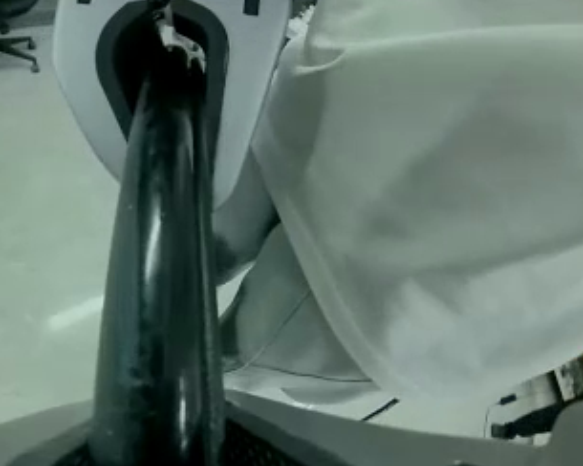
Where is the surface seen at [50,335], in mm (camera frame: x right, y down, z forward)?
(-764, 350, 686)

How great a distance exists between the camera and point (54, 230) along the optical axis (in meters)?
0.868

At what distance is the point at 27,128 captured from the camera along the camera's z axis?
1.025m

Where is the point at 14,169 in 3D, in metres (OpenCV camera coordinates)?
(-1.197, -0.327, 0.877)

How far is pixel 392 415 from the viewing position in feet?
4.578

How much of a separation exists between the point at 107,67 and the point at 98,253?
1.089 metres

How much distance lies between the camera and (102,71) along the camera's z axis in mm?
86

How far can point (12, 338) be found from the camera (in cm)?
59.5

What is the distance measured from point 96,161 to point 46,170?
0.824ft

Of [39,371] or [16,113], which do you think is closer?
[39,371]

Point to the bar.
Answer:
(159,264)

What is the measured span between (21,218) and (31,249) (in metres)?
0.159

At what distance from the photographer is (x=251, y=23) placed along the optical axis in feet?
0.328

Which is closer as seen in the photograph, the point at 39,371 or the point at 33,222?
the point at 39,371

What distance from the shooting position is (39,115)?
110.7 centimetres

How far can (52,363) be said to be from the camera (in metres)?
0.647

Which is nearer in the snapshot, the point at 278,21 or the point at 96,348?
the point at 278,21

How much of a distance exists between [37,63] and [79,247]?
1491 millimetres
